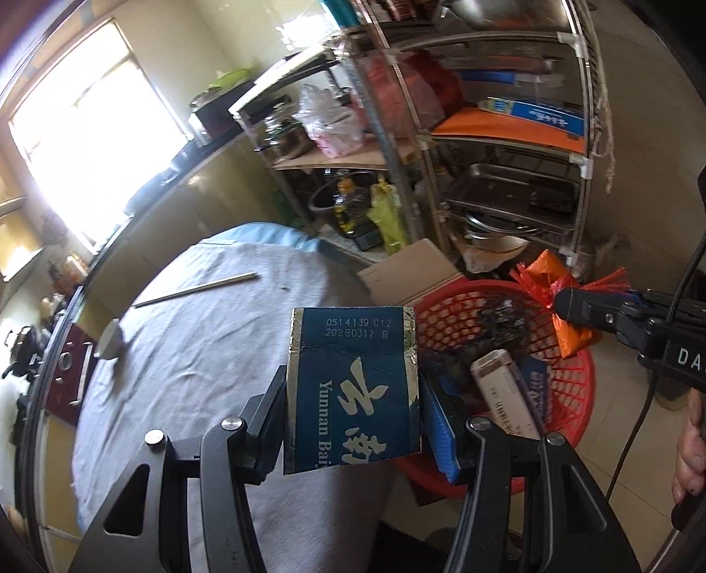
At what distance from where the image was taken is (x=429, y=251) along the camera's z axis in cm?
54.2

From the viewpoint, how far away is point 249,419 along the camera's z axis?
8.0 centimetres

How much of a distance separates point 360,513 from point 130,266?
1.701 meters

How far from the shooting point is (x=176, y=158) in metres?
1.336

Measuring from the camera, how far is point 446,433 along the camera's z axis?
7.6 cm

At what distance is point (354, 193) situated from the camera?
0.812 m

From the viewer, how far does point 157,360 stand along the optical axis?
0.388m

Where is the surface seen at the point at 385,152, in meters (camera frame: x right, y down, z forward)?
(0.067, -0.302, 0.482)

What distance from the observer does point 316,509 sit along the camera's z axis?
0.552 ft

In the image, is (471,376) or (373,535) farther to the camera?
(471,376)

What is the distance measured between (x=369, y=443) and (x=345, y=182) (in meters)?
0.825

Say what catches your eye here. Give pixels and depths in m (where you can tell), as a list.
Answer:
- small bowl (110, 339)
- metal rack (586, 168)
- white carton (501, 392): 0.255 m
- blue box (350, 388): 0.102 m
- cardboard box (411, 273): 0.529 m
- red basket (569, 379): 0.220 m

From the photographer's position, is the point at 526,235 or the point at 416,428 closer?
the point at 416,428

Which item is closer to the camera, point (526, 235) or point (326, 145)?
point (526, 235)

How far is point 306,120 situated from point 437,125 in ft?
1.143

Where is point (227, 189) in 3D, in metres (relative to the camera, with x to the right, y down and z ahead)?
(-0.735, -0.669, 1.373)

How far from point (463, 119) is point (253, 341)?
21.51 inches

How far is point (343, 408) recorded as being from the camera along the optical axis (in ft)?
0.322
